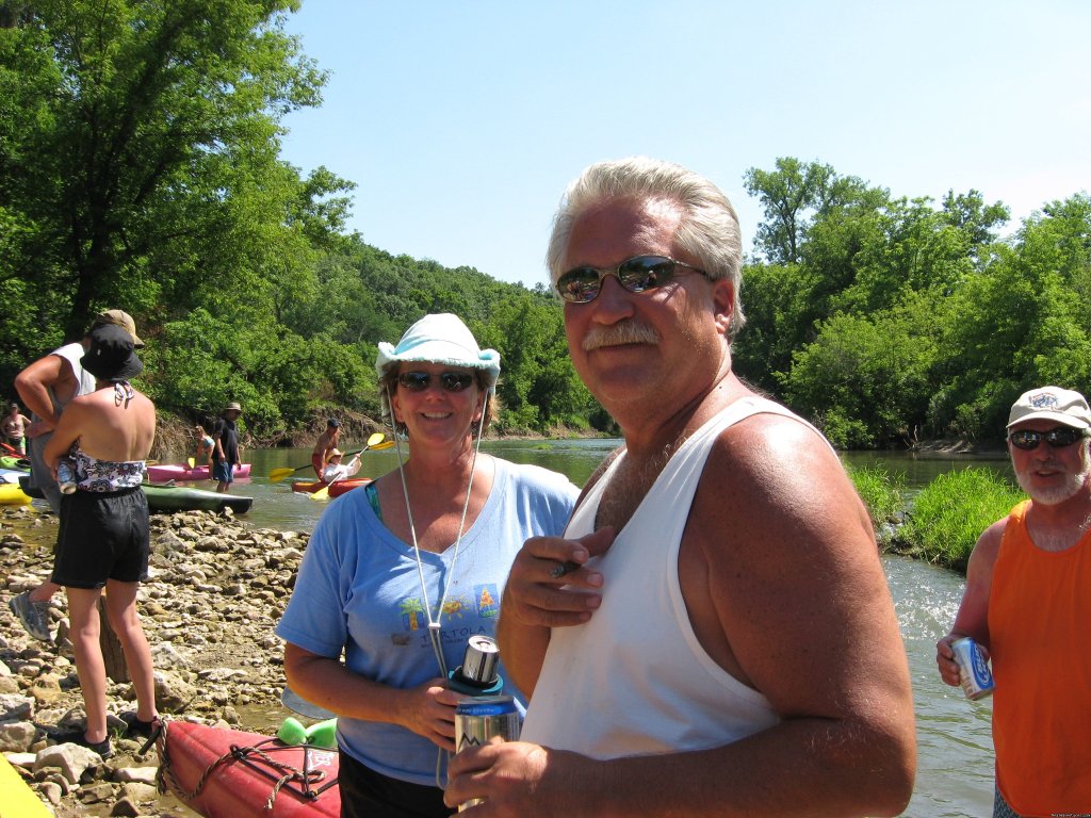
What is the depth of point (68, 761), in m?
3.965
